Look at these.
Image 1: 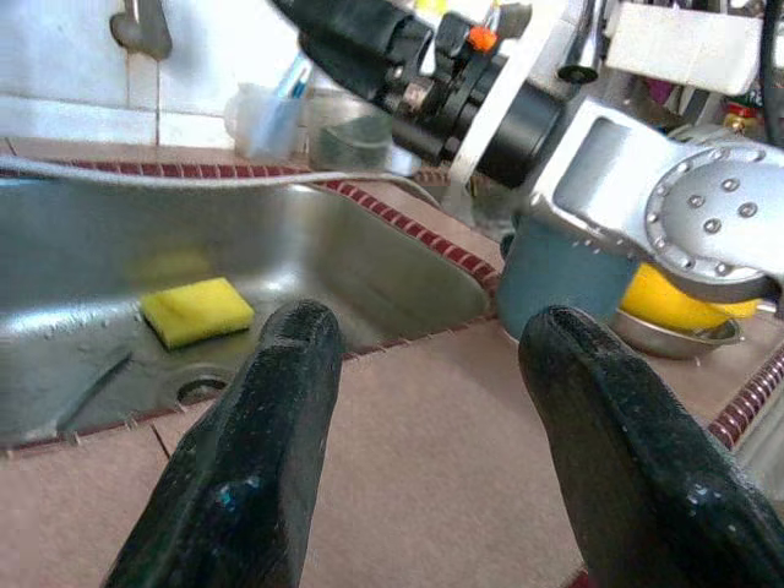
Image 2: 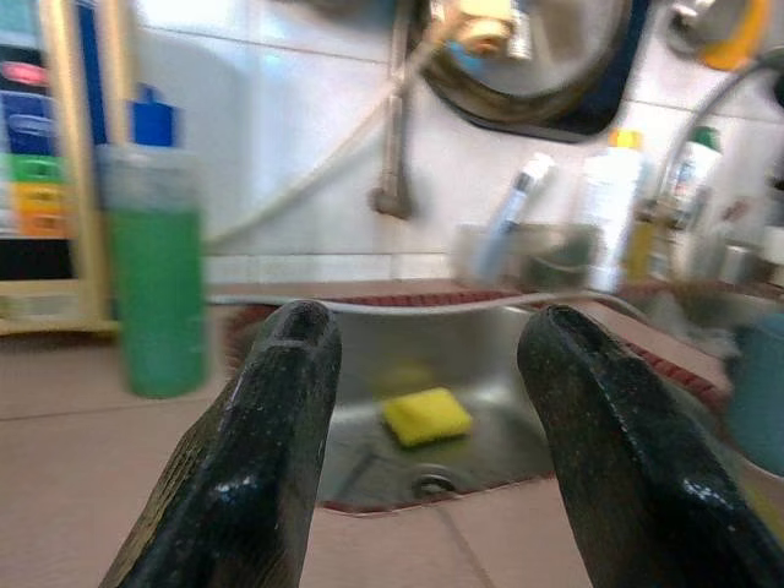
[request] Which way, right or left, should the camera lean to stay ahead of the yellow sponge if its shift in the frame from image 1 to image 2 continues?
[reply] right
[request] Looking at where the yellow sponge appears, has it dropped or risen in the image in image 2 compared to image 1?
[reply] dropped
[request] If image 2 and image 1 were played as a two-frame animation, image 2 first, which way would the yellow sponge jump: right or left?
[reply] left
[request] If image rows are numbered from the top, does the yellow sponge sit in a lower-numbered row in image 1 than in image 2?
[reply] yes
